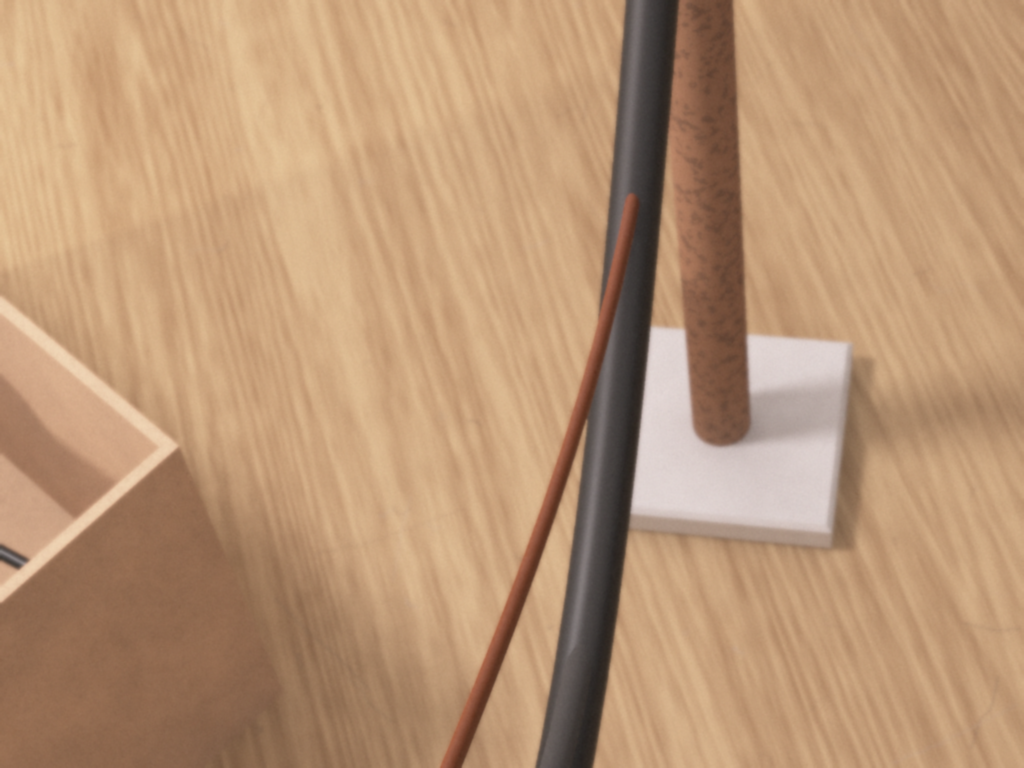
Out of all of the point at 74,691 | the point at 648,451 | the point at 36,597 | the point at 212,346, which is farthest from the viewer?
the point at 212,346

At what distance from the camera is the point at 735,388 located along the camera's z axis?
2.764 feet

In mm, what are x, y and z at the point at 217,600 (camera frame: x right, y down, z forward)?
(-98, 72, 780)

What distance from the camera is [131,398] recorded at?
3.057 feet

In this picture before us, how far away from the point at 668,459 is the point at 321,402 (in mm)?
144

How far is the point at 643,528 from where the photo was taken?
0.871 metres

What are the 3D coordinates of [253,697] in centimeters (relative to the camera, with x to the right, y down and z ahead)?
(-9.2, 11.2, 83.7)

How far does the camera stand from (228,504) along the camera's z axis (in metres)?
0.900

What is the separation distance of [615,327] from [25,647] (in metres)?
0.231

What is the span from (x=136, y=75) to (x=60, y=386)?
0.304 m

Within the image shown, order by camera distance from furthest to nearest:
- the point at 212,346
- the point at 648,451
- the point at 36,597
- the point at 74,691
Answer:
the point at 212,346, the point at 648,451, the point at 74,691, the point at 36,597

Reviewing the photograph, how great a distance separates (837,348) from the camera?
2.923 feet

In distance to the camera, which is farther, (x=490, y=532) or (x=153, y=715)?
(x=490, y=532)

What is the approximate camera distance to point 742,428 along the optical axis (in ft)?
2.846

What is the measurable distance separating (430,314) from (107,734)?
24.0 cm

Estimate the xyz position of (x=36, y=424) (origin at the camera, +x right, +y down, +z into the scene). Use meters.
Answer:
(-0.168, 0.014, 0.828)

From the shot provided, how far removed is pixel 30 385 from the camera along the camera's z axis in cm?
79.0

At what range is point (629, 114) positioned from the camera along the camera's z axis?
59.3 cm

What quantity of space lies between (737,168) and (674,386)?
0.160m

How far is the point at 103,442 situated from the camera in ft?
2.515

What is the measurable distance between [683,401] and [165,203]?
0.247 metres

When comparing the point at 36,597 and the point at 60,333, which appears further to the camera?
the point at 60,333
